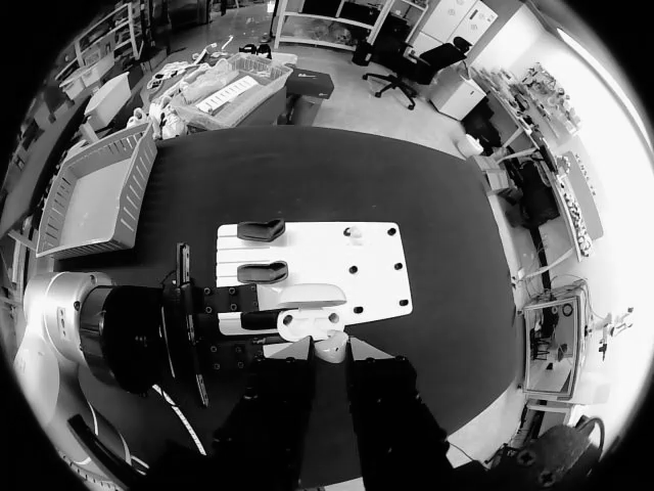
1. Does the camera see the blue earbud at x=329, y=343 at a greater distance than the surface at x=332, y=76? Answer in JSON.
{"answer": false}
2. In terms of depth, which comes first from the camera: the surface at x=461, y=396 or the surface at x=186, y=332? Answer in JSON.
{"answer": "surface at x=186, y=332"}
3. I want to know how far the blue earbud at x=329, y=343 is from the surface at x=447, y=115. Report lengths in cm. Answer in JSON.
{"answer_cm": 298.8}
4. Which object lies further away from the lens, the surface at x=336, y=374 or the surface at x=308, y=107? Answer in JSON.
{"answer": "surface at x=308, y=107"}
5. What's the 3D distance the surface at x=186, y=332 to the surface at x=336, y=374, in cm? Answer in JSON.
{"answer_cm": 23.0}
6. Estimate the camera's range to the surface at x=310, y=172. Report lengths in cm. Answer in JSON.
{"answer_cm": 36.5}
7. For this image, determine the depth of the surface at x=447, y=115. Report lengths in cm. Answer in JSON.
{"answer_cm": 197.4}
